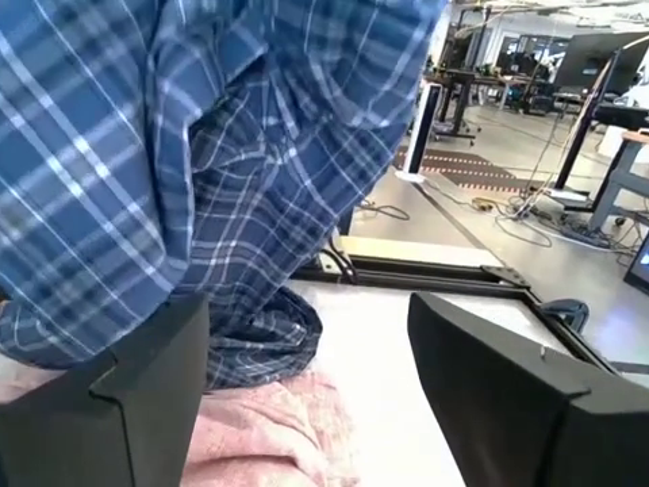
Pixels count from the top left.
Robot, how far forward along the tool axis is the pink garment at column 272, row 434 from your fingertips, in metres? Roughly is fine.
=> ~0.14 m
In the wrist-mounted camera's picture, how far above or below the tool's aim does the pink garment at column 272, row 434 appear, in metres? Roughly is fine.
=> down by 0.17 m
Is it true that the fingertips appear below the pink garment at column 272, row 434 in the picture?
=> no
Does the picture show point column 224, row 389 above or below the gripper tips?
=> below
